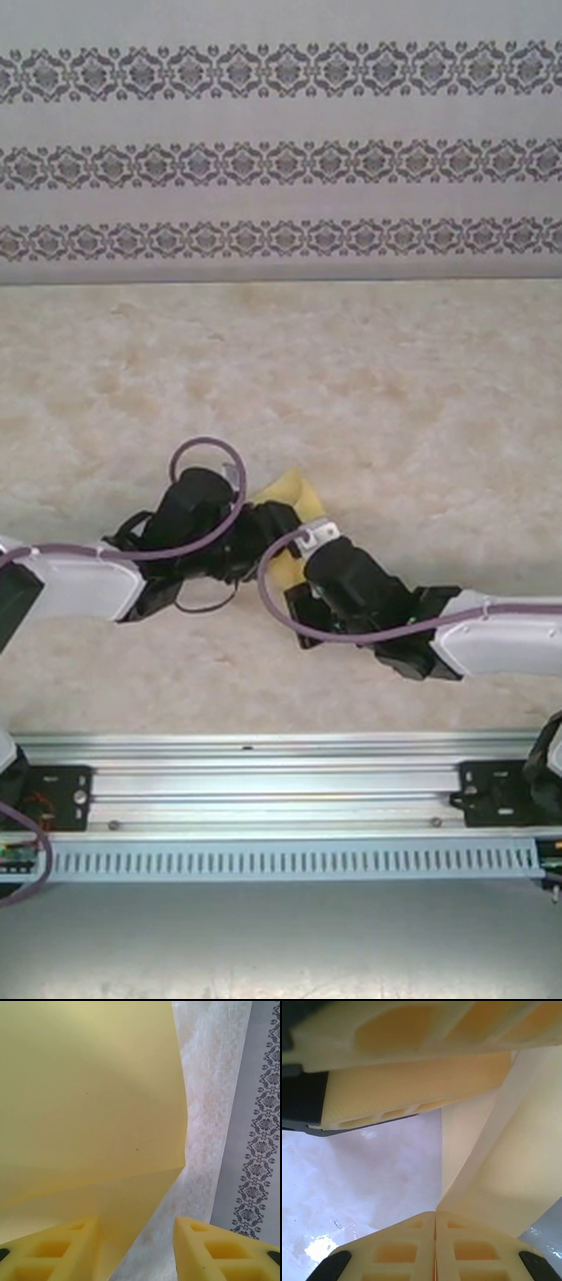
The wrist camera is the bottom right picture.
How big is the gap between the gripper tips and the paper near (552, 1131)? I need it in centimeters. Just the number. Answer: 7.0
